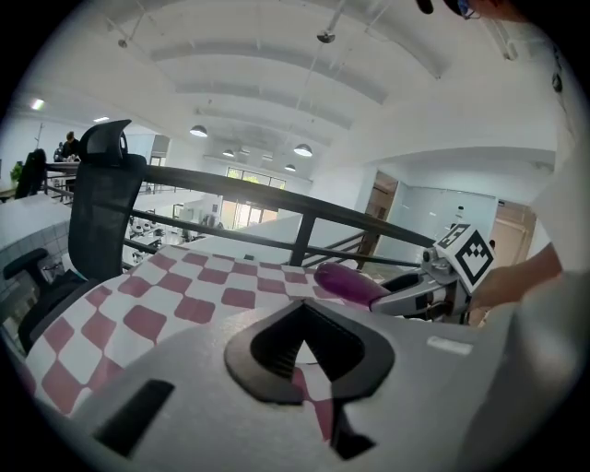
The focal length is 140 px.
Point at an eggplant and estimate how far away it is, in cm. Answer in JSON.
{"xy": [349, 283], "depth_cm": 18.5}
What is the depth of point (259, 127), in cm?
437.4
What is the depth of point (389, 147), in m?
2.06
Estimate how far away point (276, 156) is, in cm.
550.4
